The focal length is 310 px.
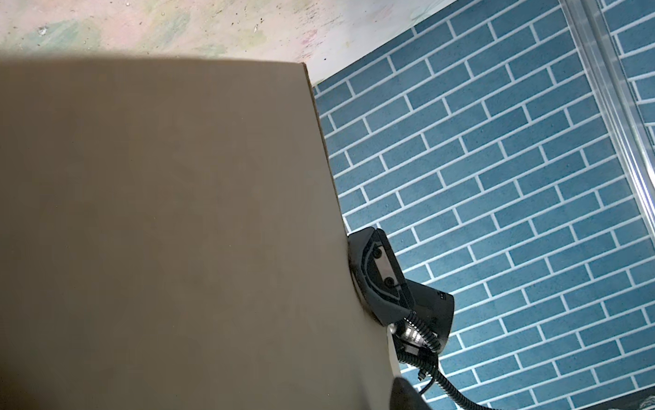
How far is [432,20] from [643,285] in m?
0.64

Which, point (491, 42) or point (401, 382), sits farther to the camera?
point (491, 42)

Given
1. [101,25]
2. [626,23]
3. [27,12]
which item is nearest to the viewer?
[27,12]

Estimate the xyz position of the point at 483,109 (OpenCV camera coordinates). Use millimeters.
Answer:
(306, -177, 663)

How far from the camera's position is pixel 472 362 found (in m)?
0.73

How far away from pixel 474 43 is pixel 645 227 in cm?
46.2

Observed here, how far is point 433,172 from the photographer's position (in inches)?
26.95

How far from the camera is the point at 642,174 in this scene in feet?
2.08

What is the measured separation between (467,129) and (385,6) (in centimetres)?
33.2

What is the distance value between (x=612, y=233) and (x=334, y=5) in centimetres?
68.5

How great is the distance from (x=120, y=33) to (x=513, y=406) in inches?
36.62

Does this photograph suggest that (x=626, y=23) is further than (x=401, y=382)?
Yes

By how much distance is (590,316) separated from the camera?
0.70 meters

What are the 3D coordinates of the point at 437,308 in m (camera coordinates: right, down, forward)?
(0.097, 0.088, 0.295)

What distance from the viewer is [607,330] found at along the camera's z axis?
698 mm

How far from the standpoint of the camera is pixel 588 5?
61.0 centimetres

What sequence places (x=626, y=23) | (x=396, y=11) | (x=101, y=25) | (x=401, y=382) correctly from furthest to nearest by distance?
(x=626, y=23)
(x=396, y=11)
(x=101, y=25)
(x=401, y=382)

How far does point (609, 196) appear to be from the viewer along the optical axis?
0.67 meters

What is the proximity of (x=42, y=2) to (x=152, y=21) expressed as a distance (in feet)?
0.23

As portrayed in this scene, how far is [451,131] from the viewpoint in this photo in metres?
0.67

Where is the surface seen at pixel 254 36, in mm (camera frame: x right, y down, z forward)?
(-77, -161, 316)

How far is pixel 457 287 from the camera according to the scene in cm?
71.0
